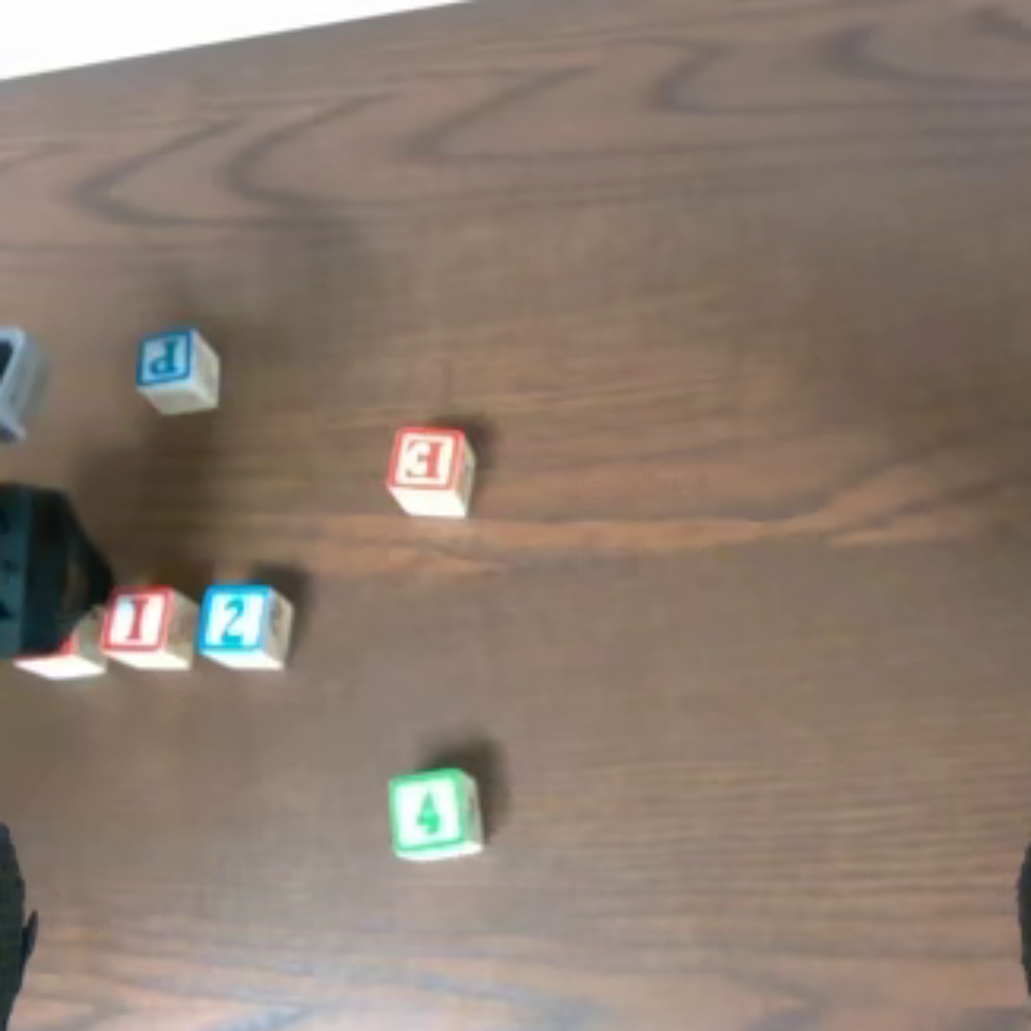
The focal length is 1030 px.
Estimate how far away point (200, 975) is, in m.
0.42
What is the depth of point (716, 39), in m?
0.55
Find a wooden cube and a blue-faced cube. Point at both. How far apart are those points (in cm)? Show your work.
Wooden cube: at (153, 615), depth ≈ 45.3 cm
Blue-faced cube: at (245, 611), depth ≈ 44.5 cm
Offset across the image ≈ 4.3 cm
Depth offset = 45.3 - 44.5 = 0.8 cm
Distance = √(offset across the image² + depth offset²) = √(4.3² + 0.8²) = 4.4 cm
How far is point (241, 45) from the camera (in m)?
0.62
